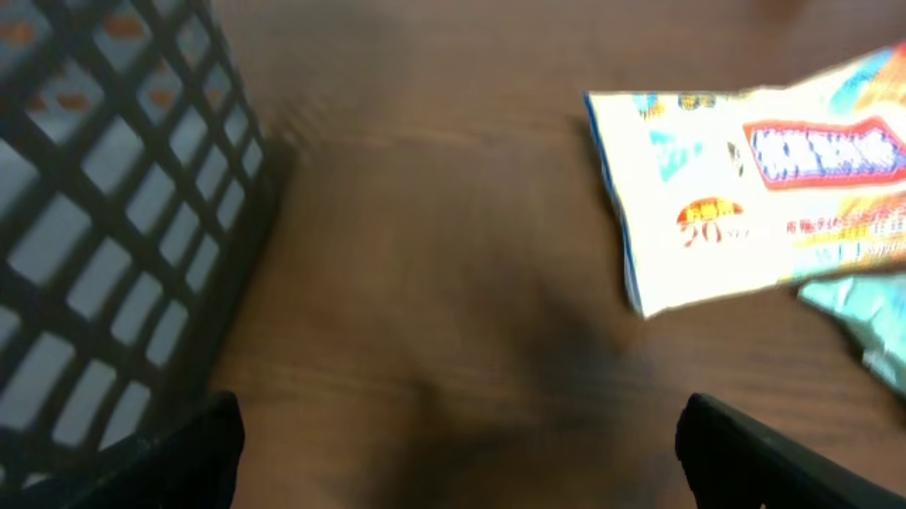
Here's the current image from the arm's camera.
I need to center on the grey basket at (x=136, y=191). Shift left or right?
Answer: In the photo, the grey basket at (x=136, y=191) is found to the left of the gripper.
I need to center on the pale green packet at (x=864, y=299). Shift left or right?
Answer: In the photo, the pale green packet at (x=864, y=299) is found to the right of the gripper.
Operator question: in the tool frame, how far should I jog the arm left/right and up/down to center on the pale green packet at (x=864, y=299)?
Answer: The sideways and vertical offset from the gripper's axis to the pale green packet at (x=864, y=299) is 181 mm right and 33 mm down.
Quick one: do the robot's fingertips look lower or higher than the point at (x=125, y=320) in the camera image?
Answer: The robot's fingertips are lower in the camera image.
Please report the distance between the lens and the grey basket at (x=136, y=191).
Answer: The estimated depth of the grey basket at (x=136, y=191) from the camera is 164 mm.
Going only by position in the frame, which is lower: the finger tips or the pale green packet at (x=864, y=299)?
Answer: In the frame, the finger tips appear lower than the pale green packet at (x=864, y=299).
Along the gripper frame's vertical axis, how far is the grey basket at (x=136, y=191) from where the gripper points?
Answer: The up/down move of the end effector in its own frame that lines it up with the grey basket at (x=136, y=191) is 21 mm up.
